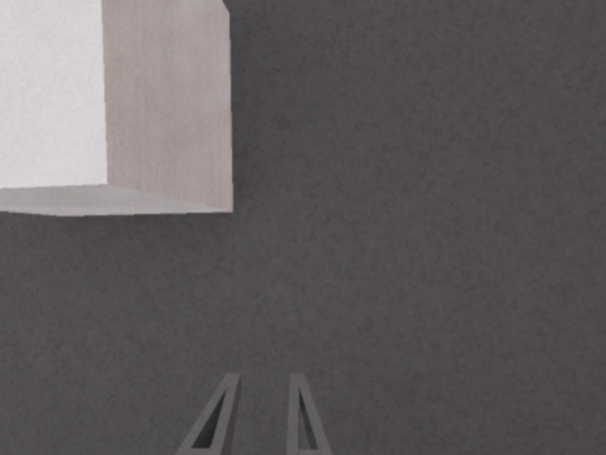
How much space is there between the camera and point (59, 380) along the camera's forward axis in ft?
0.411

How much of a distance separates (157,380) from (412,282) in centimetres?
8.7

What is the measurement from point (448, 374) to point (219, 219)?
0.082 metres

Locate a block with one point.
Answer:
(24, 60)

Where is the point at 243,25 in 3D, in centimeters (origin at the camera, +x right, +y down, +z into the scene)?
(-1.8, -6.0, 12.0)

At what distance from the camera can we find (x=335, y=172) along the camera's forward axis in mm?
114

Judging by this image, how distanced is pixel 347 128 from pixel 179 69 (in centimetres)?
4.9

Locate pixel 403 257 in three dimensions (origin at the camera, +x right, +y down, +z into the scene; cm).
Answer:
(2.9, 0.9, 11.0)

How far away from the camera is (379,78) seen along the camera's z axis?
11.3 cm

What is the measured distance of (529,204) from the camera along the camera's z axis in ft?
0.348

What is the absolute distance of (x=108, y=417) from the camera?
0.400ft

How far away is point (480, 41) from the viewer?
110mm

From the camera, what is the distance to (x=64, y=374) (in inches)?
4.92

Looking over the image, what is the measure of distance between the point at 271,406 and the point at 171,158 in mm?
80

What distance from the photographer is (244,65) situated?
0.119 meters
